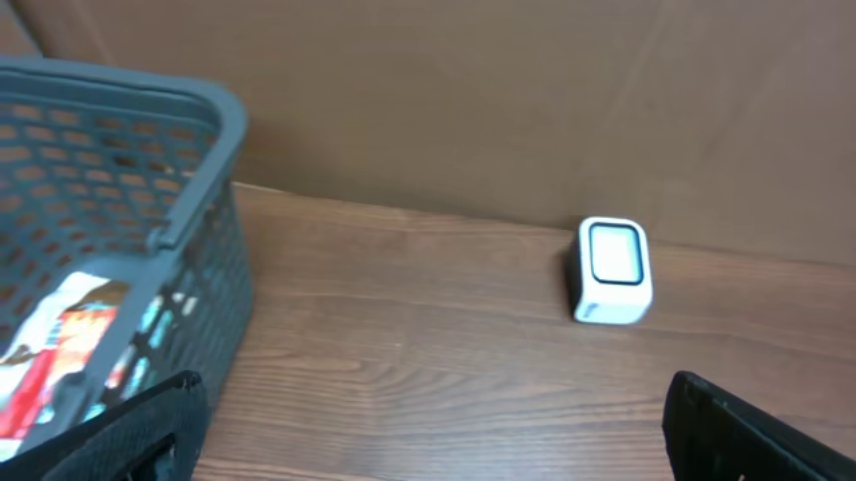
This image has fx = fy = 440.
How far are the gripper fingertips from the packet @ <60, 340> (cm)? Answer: About 37.9 centimetres.
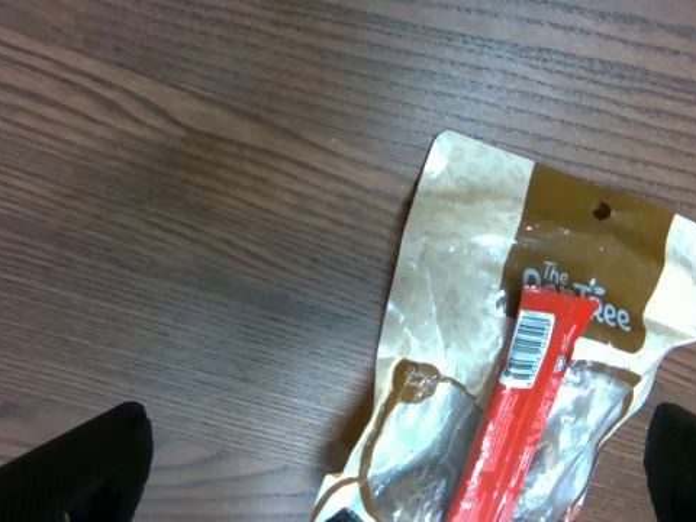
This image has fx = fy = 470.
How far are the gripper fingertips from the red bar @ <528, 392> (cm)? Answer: About 11.9 centimetres.
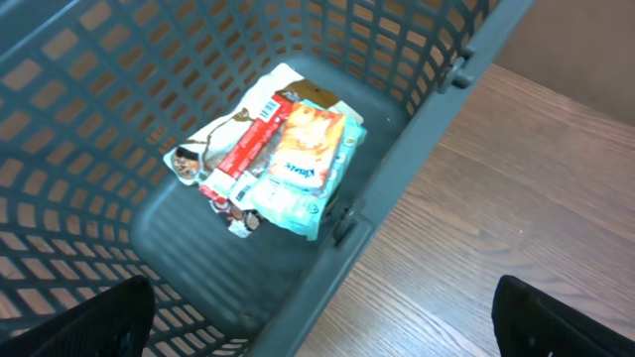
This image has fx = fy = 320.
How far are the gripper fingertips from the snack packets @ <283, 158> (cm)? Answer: About 19.8 centimetres.
